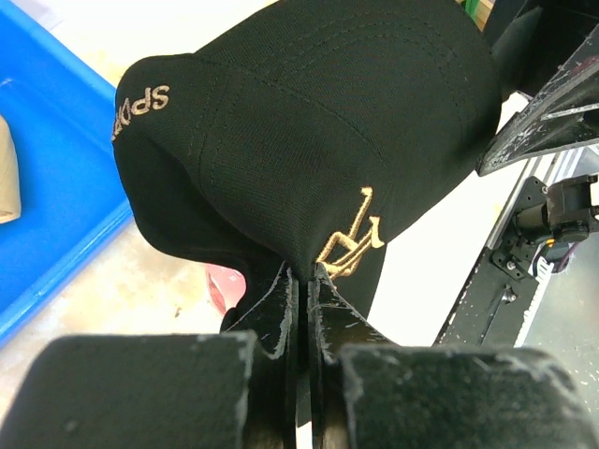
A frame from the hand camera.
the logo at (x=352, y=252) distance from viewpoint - 6.1 inches
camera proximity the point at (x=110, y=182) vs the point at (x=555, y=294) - The point at (x=110, y=182)
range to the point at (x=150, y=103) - 5.2 inches
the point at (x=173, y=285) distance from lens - 19.0 inches
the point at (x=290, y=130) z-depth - 5.4 inches
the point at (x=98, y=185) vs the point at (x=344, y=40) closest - The point at (x=344, y=40)
